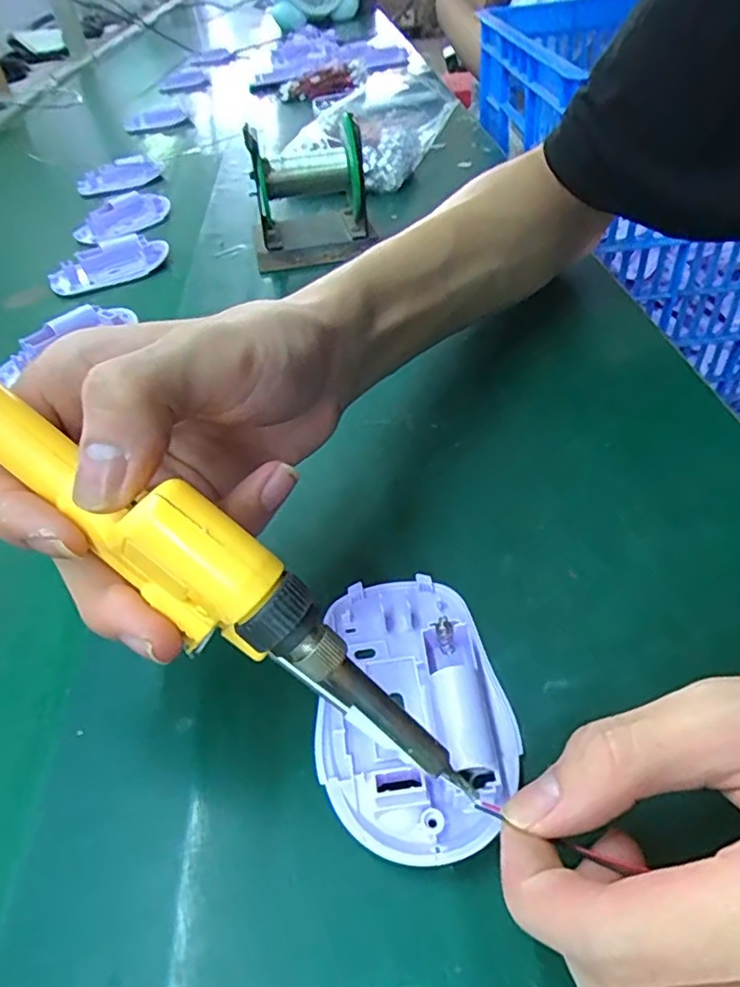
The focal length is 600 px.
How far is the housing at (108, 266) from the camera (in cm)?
50.5
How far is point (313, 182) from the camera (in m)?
0.430
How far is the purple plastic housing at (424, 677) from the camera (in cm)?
19.7
